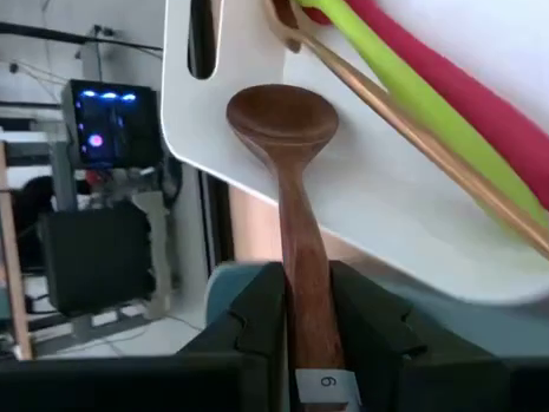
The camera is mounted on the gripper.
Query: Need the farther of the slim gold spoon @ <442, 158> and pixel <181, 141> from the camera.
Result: pixel <181, 141>
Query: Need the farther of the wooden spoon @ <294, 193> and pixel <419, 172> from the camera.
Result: pixel <419, 172>
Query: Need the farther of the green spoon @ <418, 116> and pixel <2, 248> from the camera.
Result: pixel <2, 248>
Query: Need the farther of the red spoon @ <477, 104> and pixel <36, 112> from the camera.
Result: pixel <36, 112>
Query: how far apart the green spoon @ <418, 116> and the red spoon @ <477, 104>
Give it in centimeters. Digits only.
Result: 2.4
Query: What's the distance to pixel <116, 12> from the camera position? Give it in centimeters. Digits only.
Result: 269.4
